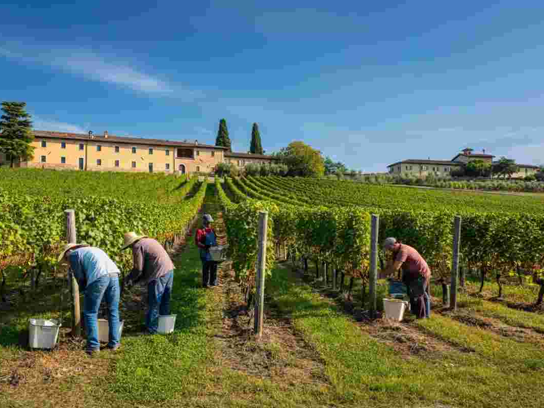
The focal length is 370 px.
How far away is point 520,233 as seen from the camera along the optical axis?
9.85 meters

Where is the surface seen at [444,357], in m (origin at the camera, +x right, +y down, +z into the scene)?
(2.58, 2.30, 5.67)

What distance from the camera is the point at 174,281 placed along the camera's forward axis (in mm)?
9805

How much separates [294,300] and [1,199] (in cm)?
761

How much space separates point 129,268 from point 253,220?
3.44 m

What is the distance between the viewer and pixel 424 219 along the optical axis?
34.4 ft

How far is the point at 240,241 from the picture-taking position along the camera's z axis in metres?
8.04

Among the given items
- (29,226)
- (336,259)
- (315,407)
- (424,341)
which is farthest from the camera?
(336,259)

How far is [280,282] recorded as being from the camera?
10.1 metres

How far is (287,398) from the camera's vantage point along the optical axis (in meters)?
4.39

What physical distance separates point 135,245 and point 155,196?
86.7 feet

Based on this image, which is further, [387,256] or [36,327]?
[387,256]

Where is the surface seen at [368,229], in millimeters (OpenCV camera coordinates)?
(2279, 612, 8938)

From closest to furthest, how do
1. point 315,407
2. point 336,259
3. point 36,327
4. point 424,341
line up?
point 315,407 → point 36,327 → point 424,341 → point 336,259

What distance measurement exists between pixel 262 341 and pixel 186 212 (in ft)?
50.8

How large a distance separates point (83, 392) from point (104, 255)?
6.18ft

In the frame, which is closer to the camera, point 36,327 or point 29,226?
point 36,327

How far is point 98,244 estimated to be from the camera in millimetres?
7374

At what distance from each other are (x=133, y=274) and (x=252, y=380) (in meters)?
2.54

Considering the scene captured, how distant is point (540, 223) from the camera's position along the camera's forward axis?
423 inches

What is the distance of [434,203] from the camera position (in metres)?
37.2

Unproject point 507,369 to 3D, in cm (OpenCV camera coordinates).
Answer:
(326, 230, 531)

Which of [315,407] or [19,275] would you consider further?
[19,275]
